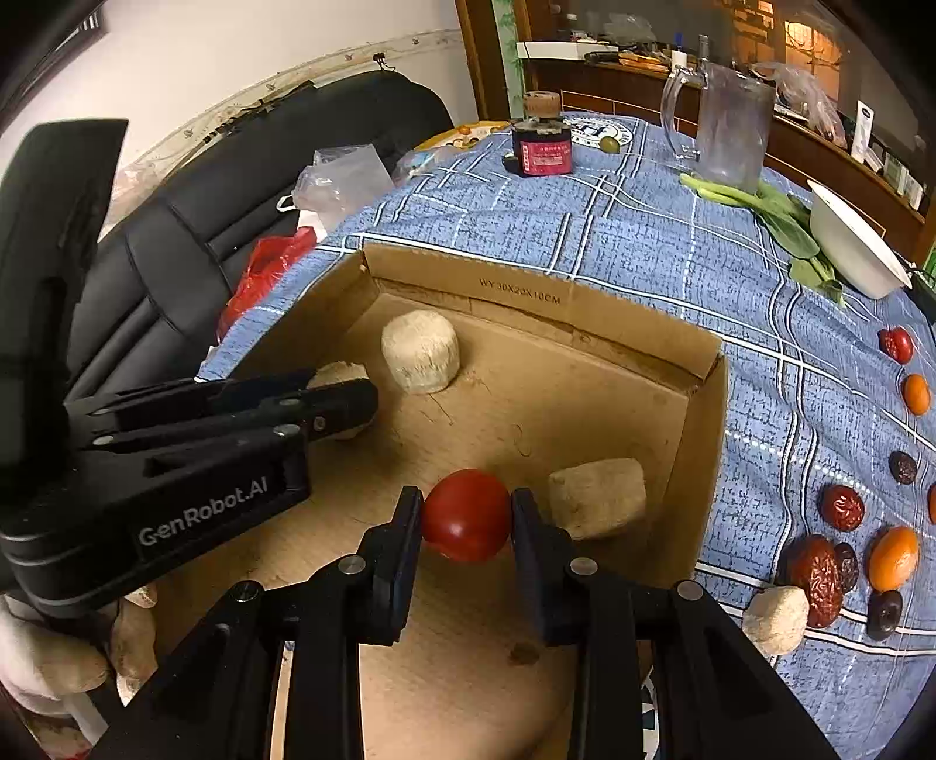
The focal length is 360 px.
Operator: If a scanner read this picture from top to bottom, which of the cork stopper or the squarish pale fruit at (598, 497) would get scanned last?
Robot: the squarish pale fruit
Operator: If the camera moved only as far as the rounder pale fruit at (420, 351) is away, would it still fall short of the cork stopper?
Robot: yes
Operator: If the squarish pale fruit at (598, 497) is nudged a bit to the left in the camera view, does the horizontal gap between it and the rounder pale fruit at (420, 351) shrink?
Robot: yes
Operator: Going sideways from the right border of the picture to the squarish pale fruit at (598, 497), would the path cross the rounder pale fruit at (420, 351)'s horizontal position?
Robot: no
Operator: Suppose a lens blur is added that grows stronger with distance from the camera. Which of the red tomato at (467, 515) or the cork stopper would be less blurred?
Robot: the red tomato
